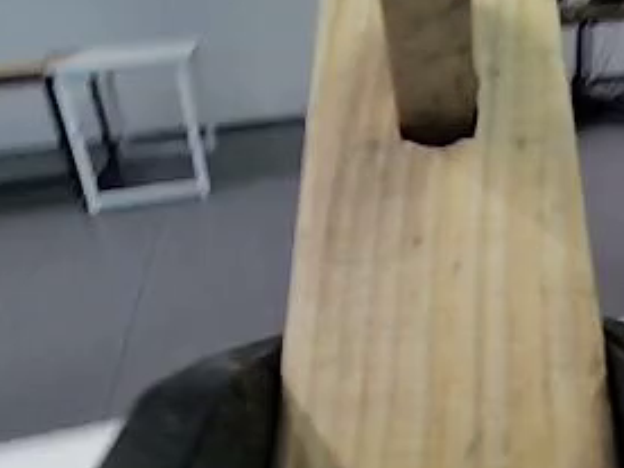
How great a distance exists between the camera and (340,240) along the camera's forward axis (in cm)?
9.1

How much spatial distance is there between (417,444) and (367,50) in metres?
0.060

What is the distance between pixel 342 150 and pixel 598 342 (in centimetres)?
4.4

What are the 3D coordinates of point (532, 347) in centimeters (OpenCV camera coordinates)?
(2.7, 1.4, 7.9)

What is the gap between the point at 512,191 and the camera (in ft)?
0.296

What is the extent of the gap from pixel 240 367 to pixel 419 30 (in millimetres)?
46

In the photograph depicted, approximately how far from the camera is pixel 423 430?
0.077 meters

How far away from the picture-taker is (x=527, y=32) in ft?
0.342

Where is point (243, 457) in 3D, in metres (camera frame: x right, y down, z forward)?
(-0.008, 0.024, 0.074)

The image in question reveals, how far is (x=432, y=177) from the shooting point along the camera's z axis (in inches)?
3.67

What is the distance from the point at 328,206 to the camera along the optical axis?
3.71 inches

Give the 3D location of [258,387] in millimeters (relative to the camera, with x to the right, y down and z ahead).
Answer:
(-6, 18, 80)

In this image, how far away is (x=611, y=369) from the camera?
0.077 metres

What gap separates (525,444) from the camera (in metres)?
0.073

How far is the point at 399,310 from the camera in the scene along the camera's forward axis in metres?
0.085
